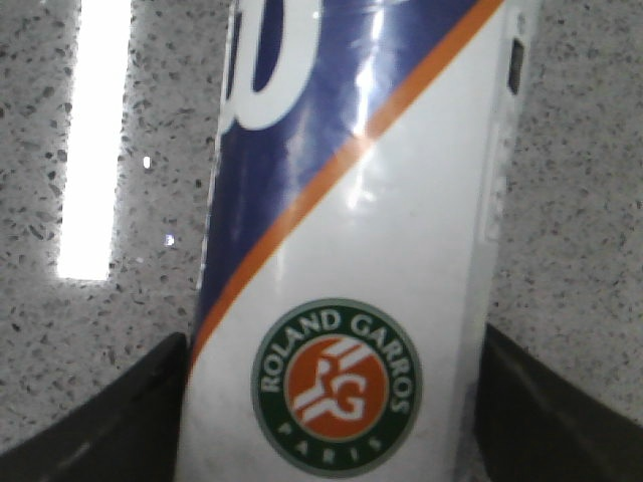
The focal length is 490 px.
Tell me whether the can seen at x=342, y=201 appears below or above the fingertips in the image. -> Above.
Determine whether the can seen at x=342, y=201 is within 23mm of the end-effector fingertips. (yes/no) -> No.
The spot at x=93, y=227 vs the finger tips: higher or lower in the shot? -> Higher.
